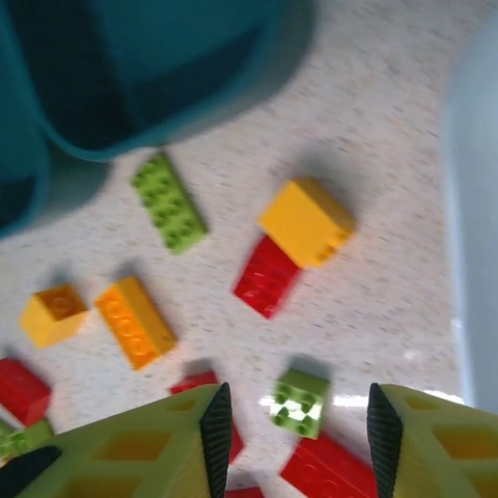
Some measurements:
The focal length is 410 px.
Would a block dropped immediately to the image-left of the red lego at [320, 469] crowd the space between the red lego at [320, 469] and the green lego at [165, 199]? Yes
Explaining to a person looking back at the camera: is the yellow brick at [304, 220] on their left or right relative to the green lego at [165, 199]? Left
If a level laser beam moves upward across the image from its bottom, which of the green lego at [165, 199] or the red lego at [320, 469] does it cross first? The red lego
